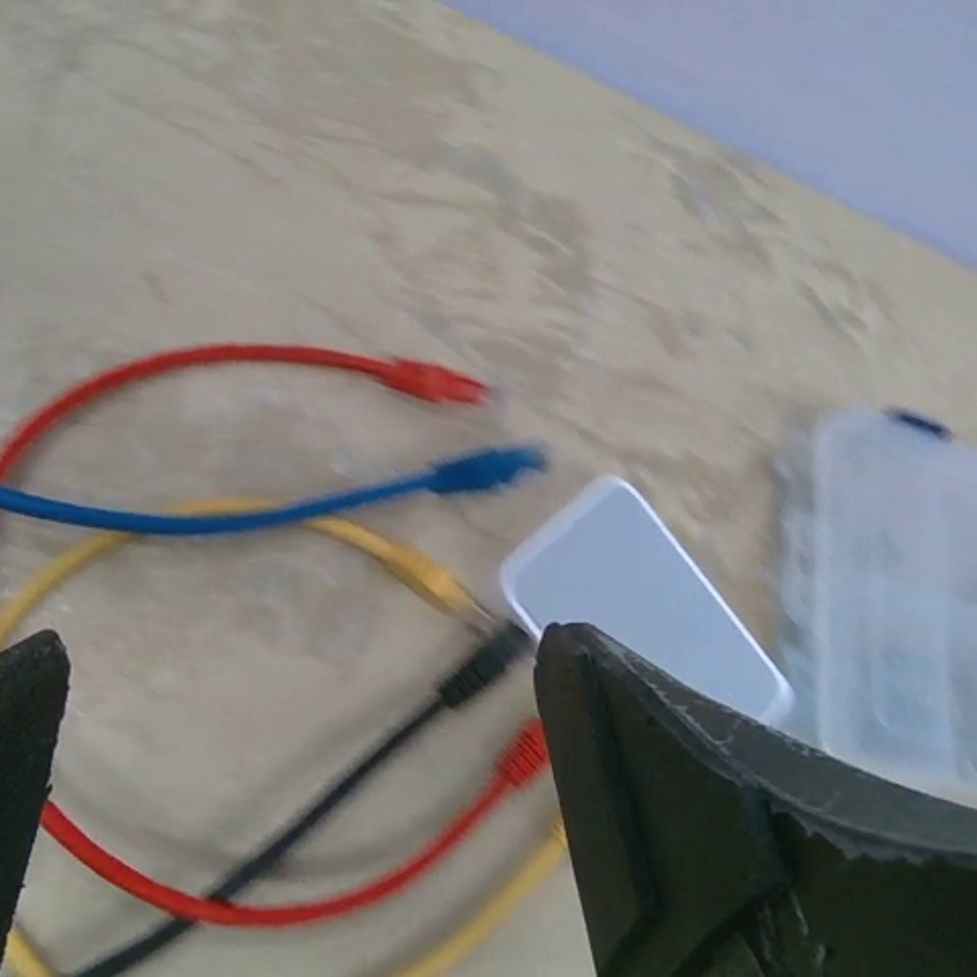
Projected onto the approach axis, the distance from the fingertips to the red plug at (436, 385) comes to 6.3 inches.
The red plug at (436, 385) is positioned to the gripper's right.
